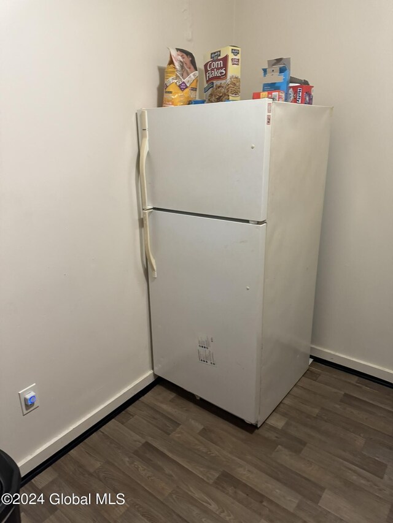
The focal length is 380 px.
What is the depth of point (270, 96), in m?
1.575
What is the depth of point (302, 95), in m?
1.711
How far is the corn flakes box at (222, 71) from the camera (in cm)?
166.7
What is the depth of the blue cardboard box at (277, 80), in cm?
165.2
